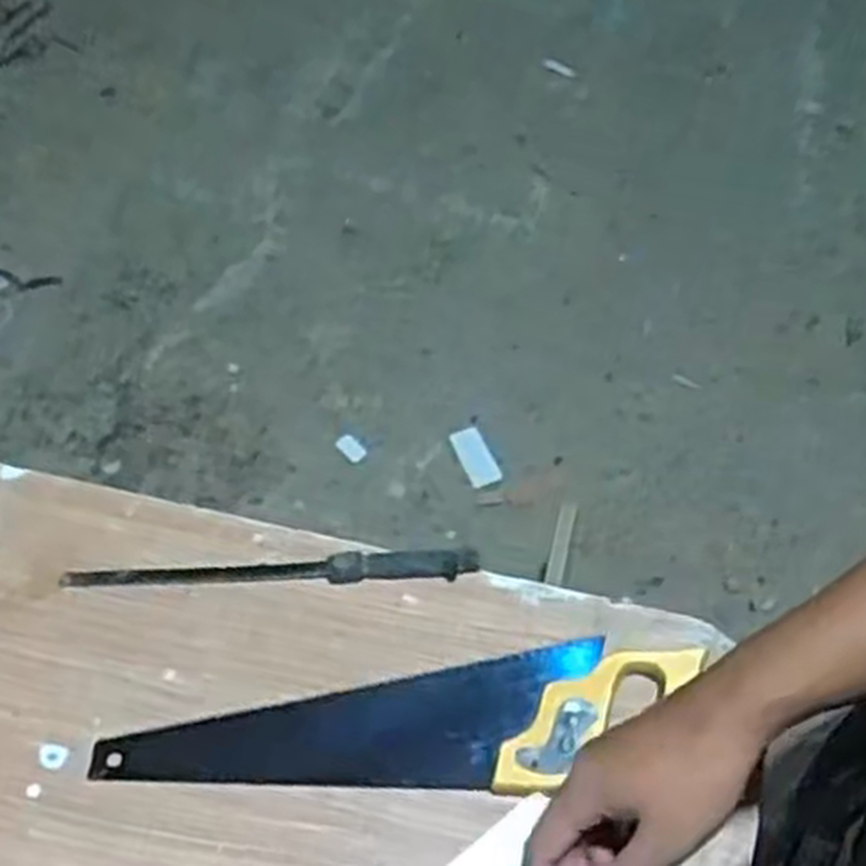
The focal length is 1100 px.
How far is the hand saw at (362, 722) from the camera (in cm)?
74.7
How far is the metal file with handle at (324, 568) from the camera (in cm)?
81.3
